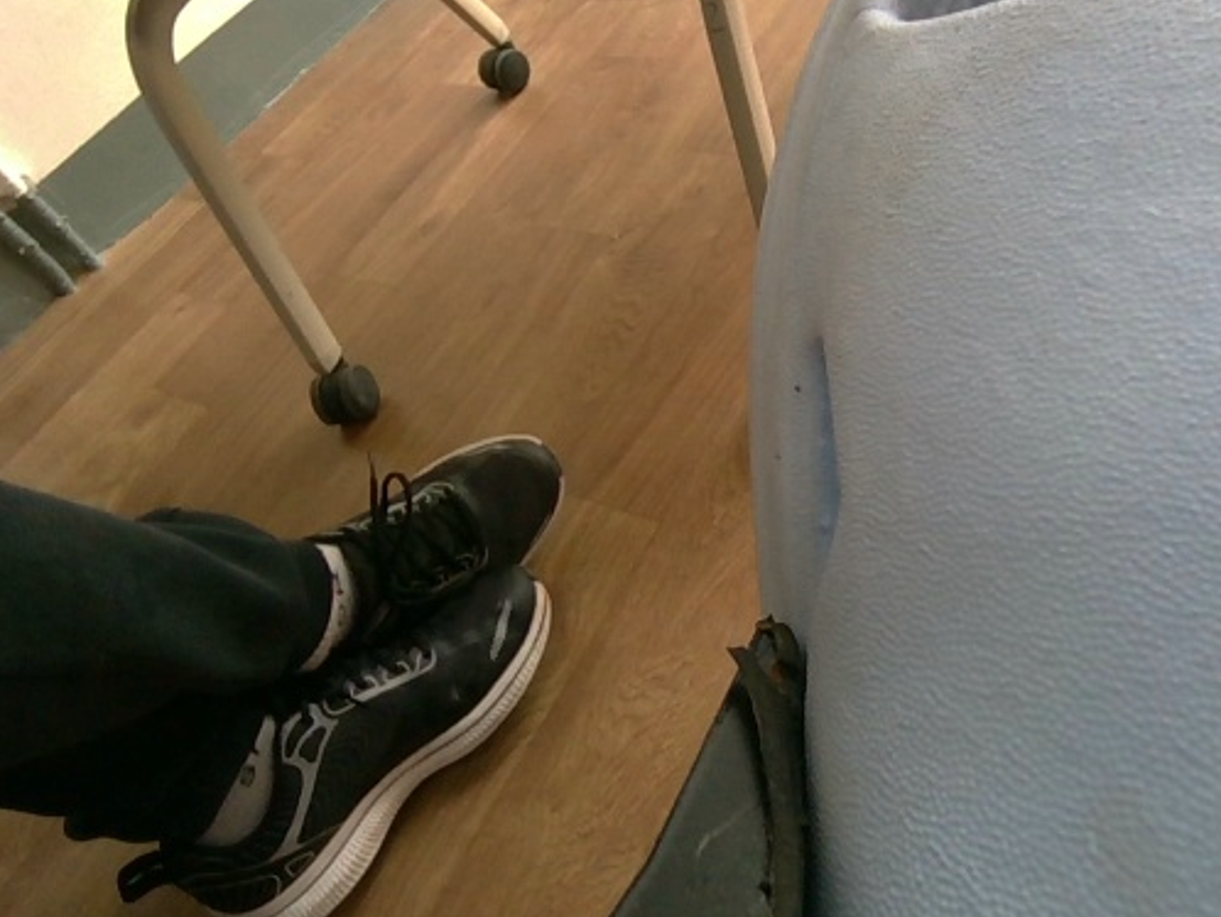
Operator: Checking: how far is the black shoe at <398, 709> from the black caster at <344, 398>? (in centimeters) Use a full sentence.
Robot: The Euclidean distance from the black shoe at <398, 709> to the black caster at <344, 398> measures 33.8 cm.
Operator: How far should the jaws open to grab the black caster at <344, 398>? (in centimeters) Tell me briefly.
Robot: Measured across, the black caster at <344, 398> comes to 5.3 cm.
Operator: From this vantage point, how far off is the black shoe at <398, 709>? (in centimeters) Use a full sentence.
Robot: Along the camera's viewing axis, the black shoe at <398, 709> is 57.4 cm out.
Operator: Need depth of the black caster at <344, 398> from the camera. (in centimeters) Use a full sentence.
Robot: The range from the camera to the black caster at <344, 398> is 81.9 cm.
